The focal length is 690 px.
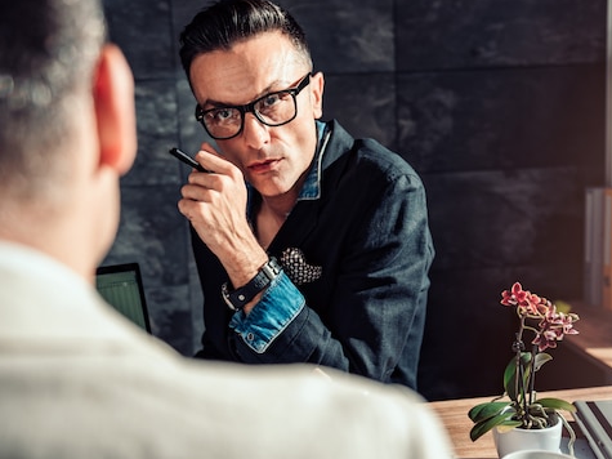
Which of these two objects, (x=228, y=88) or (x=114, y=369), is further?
(x=228, y=88)

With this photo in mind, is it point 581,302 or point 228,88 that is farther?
point 581,302

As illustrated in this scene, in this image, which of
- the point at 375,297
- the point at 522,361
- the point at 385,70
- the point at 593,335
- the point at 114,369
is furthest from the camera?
the point at 385,70

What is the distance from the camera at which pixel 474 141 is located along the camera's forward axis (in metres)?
2.63

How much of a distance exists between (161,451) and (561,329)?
0.86 metres

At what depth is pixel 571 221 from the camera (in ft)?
8.97

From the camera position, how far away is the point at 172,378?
1.21 feet

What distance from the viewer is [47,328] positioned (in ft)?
1.17

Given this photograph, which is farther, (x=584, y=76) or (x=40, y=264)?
(x=584, y=76)

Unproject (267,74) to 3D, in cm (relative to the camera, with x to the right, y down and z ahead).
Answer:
(-8, -32, 144)

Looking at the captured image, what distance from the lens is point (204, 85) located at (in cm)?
147

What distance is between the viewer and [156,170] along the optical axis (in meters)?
2.51

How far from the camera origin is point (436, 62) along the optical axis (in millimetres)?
2556

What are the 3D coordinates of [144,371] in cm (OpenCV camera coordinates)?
(-8, 7, 36)

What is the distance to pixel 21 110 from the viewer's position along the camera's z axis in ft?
1.32

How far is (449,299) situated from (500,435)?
1703 mm

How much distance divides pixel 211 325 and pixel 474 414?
69cm

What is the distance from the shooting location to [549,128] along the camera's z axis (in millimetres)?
2656

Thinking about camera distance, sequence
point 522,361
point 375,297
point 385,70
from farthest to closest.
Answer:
point 385,70 → point 375,297 → point 522,361

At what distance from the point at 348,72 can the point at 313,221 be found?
1.16 meters

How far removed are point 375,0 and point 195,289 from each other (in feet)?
4.09

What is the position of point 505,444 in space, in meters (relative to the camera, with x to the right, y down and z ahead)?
(0.30, 0.32, 1.03)

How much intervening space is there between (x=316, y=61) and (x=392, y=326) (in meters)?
1.39
